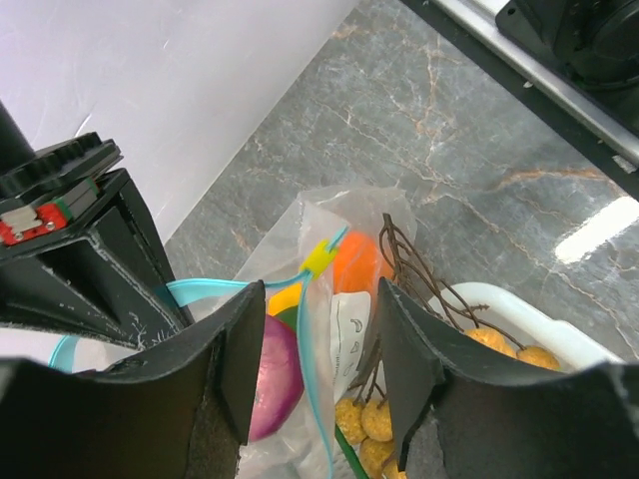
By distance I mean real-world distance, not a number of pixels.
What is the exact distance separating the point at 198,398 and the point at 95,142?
143 millimetres

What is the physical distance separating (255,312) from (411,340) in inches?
2.15

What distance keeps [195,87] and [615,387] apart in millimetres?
534

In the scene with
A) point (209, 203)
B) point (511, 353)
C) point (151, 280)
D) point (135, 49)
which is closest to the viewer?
point (151, 280)

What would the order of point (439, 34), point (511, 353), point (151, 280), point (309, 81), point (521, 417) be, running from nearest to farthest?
point (521, 417), point (151, 280), point (511, 353), point (439, 34), point (309, 81)

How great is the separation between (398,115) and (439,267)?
0.533ft

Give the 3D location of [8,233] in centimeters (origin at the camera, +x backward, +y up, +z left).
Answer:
(-11.6, 0.2, 9.5)

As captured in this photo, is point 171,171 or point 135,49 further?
point 171,171

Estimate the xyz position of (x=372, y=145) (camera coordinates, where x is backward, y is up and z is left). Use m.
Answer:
(-0.413, 0.101, -0.050)

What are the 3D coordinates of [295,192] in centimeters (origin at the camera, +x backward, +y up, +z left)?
(-46.9, 5.9, 3.6)

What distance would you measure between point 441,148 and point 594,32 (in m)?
0.168

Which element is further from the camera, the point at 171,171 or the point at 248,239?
the point at 171,171

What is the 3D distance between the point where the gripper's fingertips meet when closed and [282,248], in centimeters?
32.2

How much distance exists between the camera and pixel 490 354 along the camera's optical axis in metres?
0.080

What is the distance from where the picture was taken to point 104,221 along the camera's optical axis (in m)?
0.138

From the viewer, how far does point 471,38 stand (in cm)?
36.7

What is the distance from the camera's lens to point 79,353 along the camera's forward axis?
662 mm

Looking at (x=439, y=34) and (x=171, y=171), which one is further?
(x=171, y=171)

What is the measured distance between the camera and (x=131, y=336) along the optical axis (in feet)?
0.558

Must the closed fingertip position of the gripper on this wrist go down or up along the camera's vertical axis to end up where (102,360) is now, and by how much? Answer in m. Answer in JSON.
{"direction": "down", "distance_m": 0.191}

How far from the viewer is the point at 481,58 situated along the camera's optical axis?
360 mm

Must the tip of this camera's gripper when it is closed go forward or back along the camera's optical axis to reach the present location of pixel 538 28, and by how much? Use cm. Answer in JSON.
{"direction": "forward", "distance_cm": 7.6}

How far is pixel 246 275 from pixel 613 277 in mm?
379

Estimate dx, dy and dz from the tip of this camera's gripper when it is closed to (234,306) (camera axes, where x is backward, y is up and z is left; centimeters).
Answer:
(3.6, 0.0, 2.5)

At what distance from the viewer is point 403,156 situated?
1.281ft

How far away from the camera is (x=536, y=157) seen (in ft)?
1.050

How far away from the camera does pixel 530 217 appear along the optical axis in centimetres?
31.7
